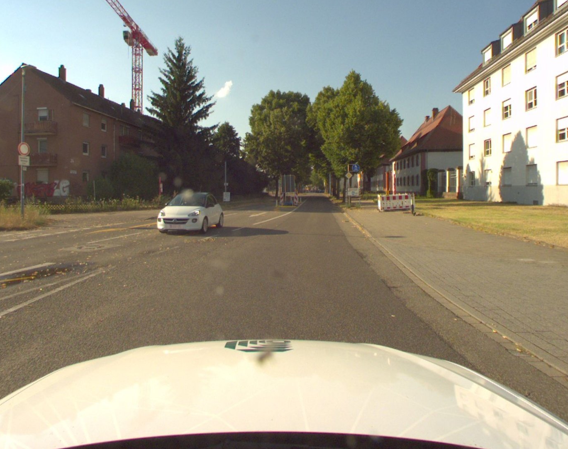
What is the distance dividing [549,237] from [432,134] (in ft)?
173

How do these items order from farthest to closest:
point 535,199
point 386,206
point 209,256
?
point 535,199
point 386,206
point 209,256

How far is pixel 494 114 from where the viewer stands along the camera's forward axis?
1405 inches

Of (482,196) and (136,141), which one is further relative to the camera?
(136,141)

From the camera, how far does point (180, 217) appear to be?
44.6 feet

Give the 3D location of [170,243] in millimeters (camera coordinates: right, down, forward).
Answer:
(-3341, 526, 11562)

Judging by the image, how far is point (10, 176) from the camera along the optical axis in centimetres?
3498

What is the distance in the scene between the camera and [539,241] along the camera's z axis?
11645 mm

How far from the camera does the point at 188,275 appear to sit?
7.21 meters

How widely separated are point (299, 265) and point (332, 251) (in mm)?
2272

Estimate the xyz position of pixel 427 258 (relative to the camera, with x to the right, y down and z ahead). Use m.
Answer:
(3.20, 0.73, 9.57)

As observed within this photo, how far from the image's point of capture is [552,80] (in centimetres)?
2696

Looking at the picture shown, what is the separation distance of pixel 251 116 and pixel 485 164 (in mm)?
39225

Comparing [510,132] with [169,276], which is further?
[510,132]

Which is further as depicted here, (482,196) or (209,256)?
(482,196)

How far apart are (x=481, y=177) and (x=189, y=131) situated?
29340 millimetres

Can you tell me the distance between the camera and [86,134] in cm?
3699

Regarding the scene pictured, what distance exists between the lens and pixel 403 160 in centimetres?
7391

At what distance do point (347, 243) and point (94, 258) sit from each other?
6.92 m

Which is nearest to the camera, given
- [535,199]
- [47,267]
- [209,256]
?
[47,267]

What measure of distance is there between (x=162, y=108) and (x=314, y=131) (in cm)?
2648

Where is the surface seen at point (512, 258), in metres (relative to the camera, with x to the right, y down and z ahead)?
(4.96, 0.71, 9.41)

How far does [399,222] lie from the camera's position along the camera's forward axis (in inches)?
768
